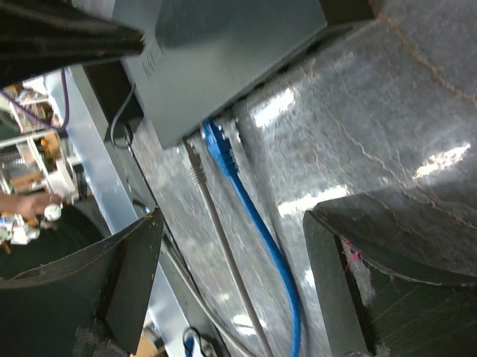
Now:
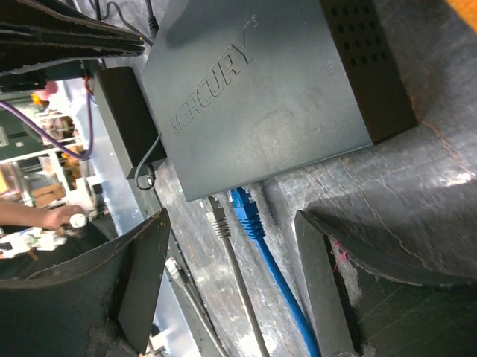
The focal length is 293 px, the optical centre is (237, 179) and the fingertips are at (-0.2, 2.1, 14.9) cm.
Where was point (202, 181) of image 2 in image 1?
[176, 121]
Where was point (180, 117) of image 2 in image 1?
[151, 56]
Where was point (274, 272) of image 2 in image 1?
[251, 212]
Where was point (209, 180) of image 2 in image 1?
[182, 118]
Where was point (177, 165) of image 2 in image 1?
[153, 116]
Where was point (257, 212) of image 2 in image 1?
[230, 148]
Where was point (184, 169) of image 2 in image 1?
[158, 116]
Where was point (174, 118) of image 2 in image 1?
[145, 59]
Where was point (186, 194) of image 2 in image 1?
[162, 142]
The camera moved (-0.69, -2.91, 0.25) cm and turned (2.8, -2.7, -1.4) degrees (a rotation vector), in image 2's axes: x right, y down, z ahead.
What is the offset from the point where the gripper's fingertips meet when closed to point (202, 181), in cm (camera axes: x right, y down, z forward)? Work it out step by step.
Match in image 1: (176, 121)
Lens distortion: small
Corrected for the turn = (176, 121) rotated by (-2.8, 2.7, 1.4) degrees = (192, 135)
Disparity in y = 135 − 181 = -46 px
Pixels from centre = 135 − 179 = -44 px
Depth = (focal length × move down − pixels from centre × move ahead) / disparity = (293 × (-2.91) − (-44) × 0.25) / (-46) = (-852.63 − (-11)) / (-46) = -841.63 / (-46) = 18.3 cm
Right of the camera = (x − centre x) × depth / focal length = (202 − 237) × 18.3 / 293 = -2.2 cm
Down from the camera = (y − centre y) × depth / focal length = (181 − 179) × 18.3 / 293 = 0.1 cm
Offset = (right, down, depth) − fingertips = (-2.2, 0.1, 18.3) − (-0.2, 2.1, 14.9) = (-2.0, -2.0, 3.4) cm
Would closing now pinch that exact spot? no
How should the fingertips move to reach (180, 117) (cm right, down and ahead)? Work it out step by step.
Match in image 1: (151, 56)
Lens distortion: small
Corrected for the turn = (151, 56) rotated by (-2.8, 2.7, 1.4) degrees = (170, 72)
Disparity in y = 72 − 117 = -45 px
Pixels from centre = 72 − 179 = -107 px
Depth = (focal length × move down − pixels from centre × move ahead) / disparity = (293 × (-2.91) − (-107) × 0.25) / (-45) = (-852.63 − (-26.75)) / (-45) = -825.88 / (-45) = 18.4 cm
Right of the camera = (x − centre x) × depth / focal length = (180 − 237) × 18.4 / 293 = -3.6 cm
Down from the camera = (y − centre y) × depth / focal length = (117 − 179) × 18.4 / 293 = -3.9 cm
Offset = (right, down, depth) − fingertips = (-3.6, -3.9, 18.4) − (-0.2, 2.1, 14.9) = (-3.4, -6.0, 3.5) cm
Would closing now pinch that exact spot? no
